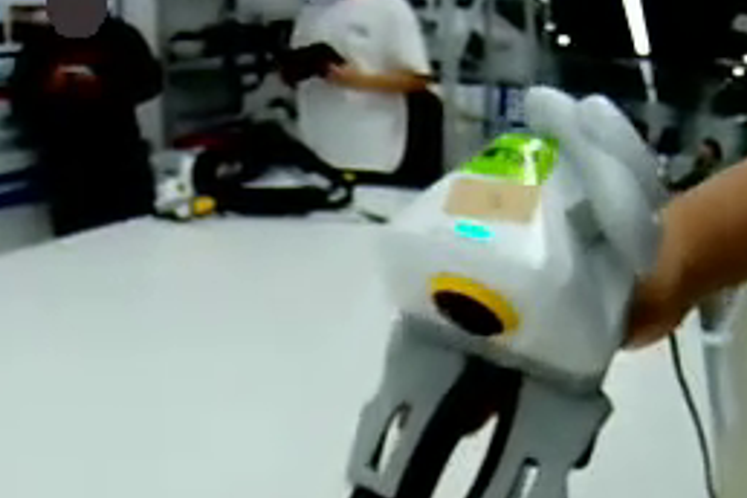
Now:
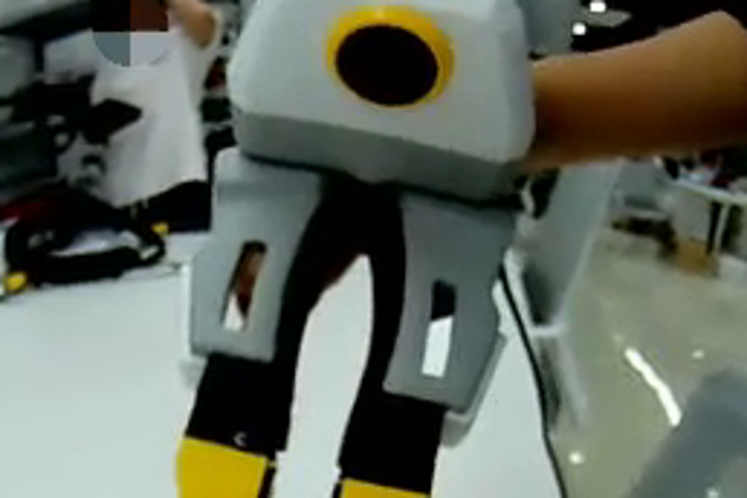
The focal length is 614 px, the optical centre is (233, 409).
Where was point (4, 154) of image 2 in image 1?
[192, 85]
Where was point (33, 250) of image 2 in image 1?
[220, 178]
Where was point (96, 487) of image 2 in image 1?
[282, 401]
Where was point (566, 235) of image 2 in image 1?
hidden
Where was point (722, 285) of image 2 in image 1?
out of view
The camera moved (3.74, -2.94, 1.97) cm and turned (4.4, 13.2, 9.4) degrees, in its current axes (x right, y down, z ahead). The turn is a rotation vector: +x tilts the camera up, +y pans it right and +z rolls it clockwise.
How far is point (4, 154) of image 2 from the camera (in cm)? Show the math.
In image 1: (192, 85)
Lens distortion: too large to triangulate
Estimated depth ≈ 268.8 cm
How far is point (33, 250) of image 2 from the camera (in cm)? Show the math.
In image 1: (220, 178)
Lens distortion: too large to triangulate
Estimated depth ≈ 131.3 cm
